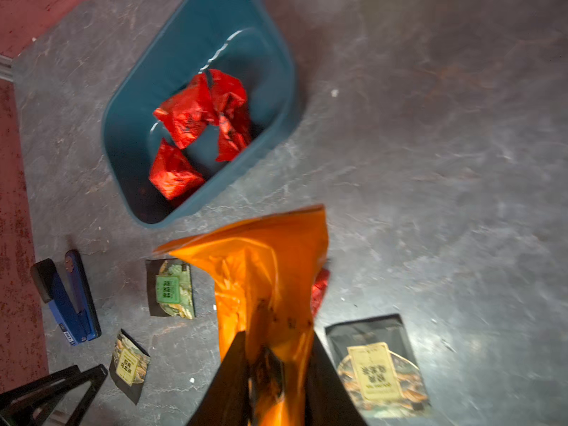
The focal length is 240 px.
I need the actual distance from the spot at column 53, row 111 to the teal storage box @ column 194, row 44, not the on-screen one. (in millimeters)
Around 381 mm, point to point.
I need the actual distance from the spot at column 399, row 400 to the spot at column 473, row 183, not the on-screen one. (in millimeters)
Around 202 mm, point to point.
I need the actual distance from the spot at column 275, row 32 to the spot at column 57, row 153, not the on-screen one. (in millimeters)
Around 493 mm, point to point.
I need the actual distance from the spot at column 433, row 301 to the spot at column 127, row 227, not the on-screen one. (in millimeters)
Around 422 mm, point to point.
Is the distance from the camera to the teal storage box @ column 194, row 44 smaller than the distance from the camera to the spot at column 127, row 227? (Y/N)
Y.
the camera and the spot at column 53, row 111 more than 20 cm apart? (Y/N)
Y.
